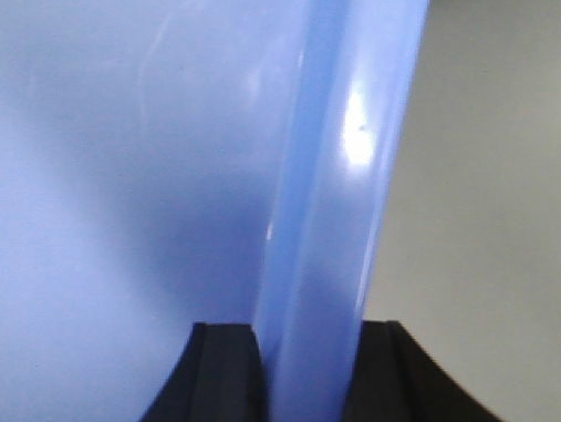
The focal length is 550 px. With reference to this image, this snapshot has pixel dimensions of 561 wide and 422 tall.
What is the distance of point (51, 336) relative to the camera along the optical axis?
0.497 feet

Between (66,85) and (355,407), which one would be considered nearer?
(355,407)

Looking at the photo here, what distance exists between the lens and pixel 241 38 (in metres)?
0.141

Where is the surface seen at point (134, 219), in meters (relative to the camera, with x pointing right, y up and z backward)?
(-0.038, -0.002, -0.144)

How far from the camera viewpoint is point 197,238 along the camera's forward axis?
0.482 feet

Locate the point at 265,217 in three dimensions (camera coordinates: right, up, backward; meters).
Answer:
(-0.004, -0.002, -0.151)

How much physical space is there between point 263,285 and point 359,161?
0.060 m

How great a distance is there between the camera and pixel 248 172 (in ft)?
0.477

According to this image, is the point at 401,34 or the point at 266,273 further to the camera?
the point at 266,273

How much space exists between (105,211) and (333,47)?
72 mm

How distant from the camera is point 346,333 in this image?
98 mm

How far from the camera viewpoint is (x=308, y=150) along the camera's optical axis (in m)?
0.135

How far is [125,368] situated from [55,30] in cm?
9.2

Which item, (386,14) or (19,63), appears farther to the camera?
(19,63)

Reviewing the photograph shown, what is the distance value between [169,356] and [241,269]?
0.032 meters

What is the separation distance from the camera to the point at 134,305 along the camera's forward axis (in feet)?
0.495

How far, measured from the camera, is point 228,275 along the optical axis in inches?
5.94

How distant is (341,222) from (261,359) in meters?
0.031

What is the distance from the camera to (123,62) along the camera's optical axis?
0.141 meters

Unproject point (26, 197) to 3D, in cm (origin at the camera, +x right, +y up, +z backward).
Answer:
(-6.7, 0.4, -14.7)

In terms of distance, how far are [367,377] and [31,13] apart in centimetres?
12.2
